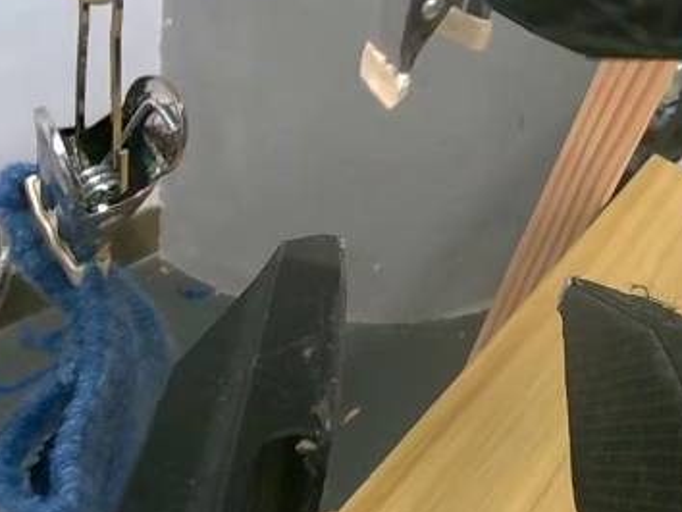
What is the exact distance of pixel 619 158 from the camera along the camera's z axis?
504 mm

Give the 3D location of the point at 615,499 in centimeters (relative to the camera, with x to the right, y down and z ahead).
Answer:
(2.9, 2.5, 7.7)

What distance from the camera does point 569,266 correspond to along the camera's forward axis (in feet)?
1.58

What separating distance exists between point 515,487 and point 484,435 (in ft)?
0.10

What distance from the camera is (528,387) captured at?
1.324 feet

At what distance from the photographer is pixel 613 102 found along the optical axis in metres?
0.49

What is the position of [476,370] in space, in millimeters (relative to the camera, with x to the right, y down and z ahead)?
(75, 63, 413)

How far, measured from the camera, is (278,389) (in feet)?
0.22

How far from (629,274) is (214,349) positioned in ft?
1.47

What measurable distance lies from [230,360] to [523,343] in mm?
378

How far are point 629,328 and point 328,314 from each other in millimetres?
33

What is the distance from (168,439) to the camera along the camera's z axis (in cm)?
6.6

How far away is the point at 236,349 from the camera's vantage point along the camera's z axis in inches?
2.88

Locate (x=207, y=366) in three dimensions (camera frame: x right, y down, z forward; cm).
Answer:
(-1.2, 1.0, 7.2)

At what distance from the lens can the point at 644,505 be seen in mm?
71

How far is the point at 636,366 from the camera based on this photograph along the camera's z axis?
0.08m
